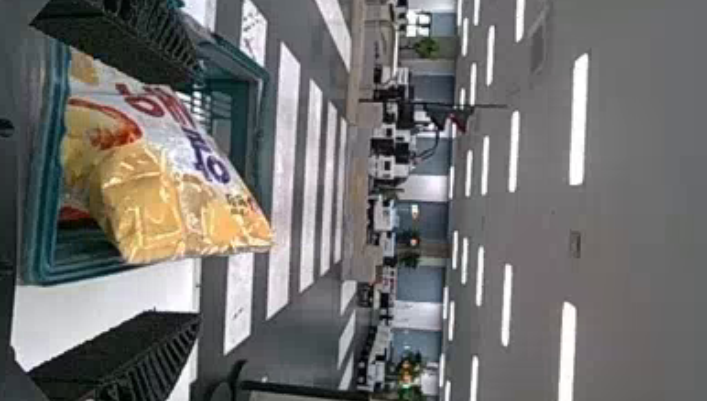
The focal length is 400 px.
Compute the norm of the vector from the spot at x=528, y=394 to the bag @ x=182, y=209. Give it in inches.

Approximately 227.6 inches

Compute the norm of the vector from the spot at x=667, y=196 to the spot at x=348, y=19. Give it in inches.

Approximately 199.2 inches

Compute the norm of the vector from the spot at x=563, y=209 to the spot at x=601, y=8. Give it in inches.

Approximately 77.2 inches

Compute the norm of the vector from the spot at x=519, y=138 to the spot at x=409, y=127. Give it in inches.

Approximately 170.9 inches

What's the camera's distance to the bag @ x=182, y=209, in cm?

Approximately 25.8 centimeters

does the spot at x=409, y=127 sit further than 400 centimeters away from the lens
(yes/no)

Yes

